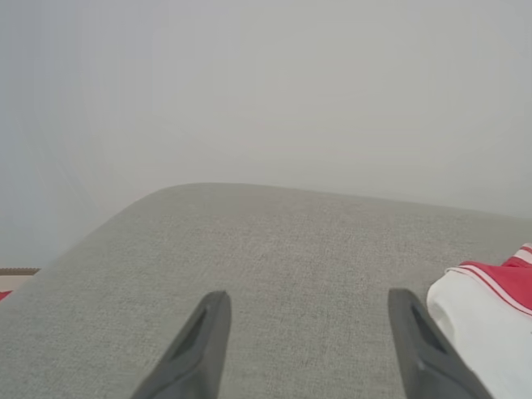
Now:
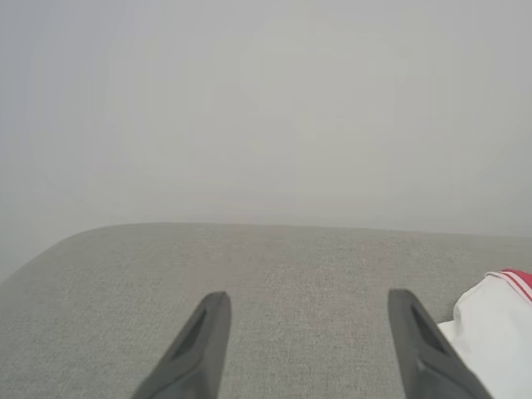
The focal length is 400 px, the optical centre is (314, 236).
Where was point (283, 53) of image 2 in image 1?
[372, 26]
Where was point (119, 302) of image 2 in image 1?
[212, 247]
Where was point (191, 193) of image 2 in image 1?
[268, 159]
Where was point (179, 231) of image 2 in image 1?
[261, 191]
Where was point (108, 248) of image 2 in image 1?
[198, 201]
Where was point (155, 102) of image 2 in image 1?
[243, 68]
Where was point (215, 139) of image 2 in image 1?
[296, 108]
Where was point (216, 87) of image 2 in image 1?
[303, 56]
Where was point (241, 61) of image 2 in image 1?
[330, 32]
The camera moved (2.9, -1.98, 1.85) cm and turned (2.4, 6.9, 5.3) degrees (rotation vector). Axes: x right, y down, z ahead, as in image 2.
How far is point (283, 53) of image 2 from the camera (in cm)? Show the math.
Same point in image 1: (372, 26)
Lens distortion: small
Corrected for the turn = (372, 26) rotated by (-2.4, -6.9, -5.3) degrees = (305, 46)
Disparity in x = 305 - 283 = 22 px
Pixels from centre = 305 - 314 = -9 px
Depth = (focal length * move right - pixels from centre * move ahead) / disparity = (400 * 2.9 - (-9) * 1.85) / 22 = (1160 - (-16.65)) / 22 = 1176.65 / 22 = 53.5 cm
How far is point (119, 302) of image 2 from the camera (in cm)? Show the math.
Same point in image 1: (212, 247)
Lens distortion: small
Corrected for the turn = (212, 247) rotated by (-2.4, -6.9, -5.3) degrees = (161, 277)
Disparity in x = 161 - 119 = 42 px
Pixels from centre = 161 - 314 = -153 px
Depth = (focal length * move right - pixels from centre * move ahead) / disparity = (400 * 2.9 - (-153) * 1.85) / 42 = (1160 - (-283.05)) / 42 = 1443.05 / 42 = 34.4 cm
